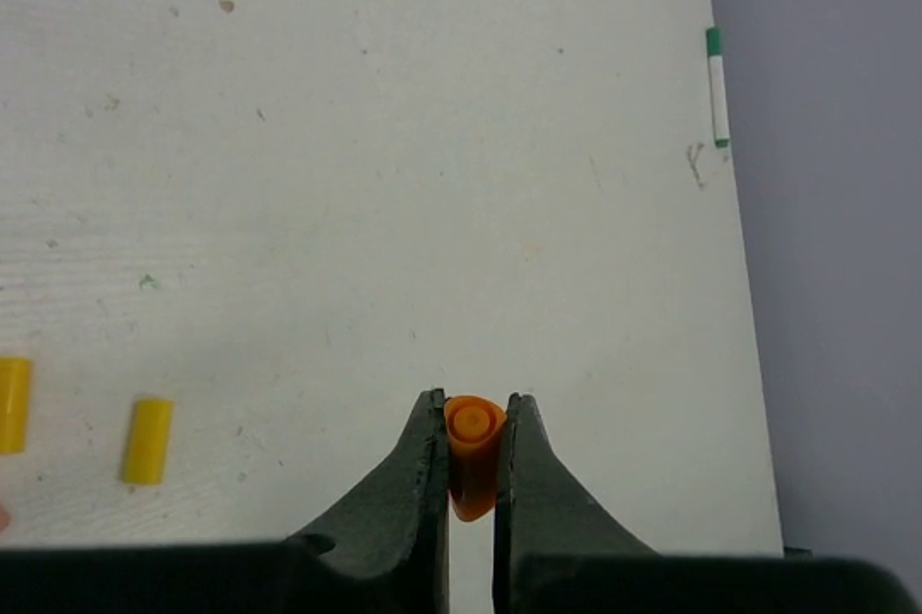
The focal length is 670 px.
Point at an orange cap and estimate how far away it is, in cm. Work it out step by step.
Pixel: (473, 418)
Edge pixels: (474, 396), (474, 519)
Span in the image = 519 - 396 = 123 px
True span: about 2.4 cm
Distance = focal length * true span / span in the image = 670 * 2.4 / 123 = 13.1 cm
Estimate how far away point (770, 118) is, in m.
0.71
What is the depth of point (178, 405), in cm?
25.5
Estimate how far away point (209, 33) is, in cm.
27.7
